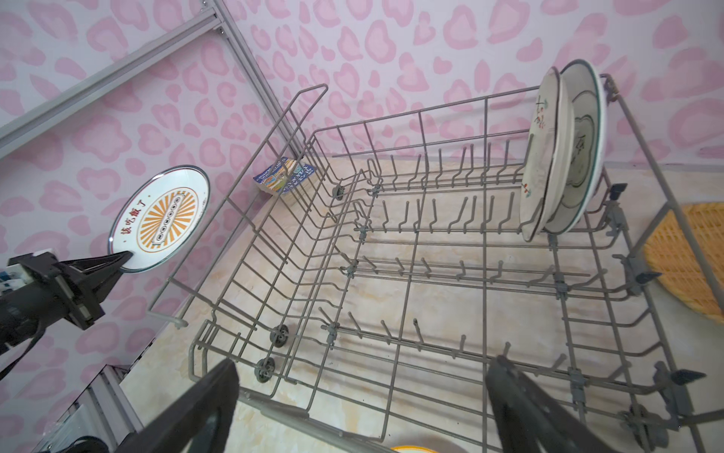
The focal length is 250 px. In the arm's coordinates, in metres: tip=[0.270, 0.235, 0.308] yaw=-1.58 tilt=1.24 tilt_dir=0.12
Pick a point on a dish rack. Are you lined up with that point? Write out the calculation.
Dish rack: pixel (486, 243)
Going straight down, the gripper lands at: (445, 445)
Error right in the picture ≈ 0.123 m
Error up in the picture ≈ 0.239 m
Picture right, in the arm's axes = (cos(yaw), sin(yaw)) = (cos(-1.58), sin(-1.58)) = (-0.009, -1.000)
Picture up, in the arm's axes = (-sin(yaw), cos(yaw)) = (1.000, -0.009)
Move = error right · picture right + error up · picture up = 0.123 · (-0.009, -1.000) + 0.239 · (1.000, -0.009) = (0.238, -0.125) m
New position = tip + move = (0.270, 0.235) + (0.238, -0.125) = (0.508, 0.110) m
Length of the move = √(0.238² + (-0.125)²) = 0.269 m
Lined up (within 0.02 m)? 0.269 ≥ 0.02, so no
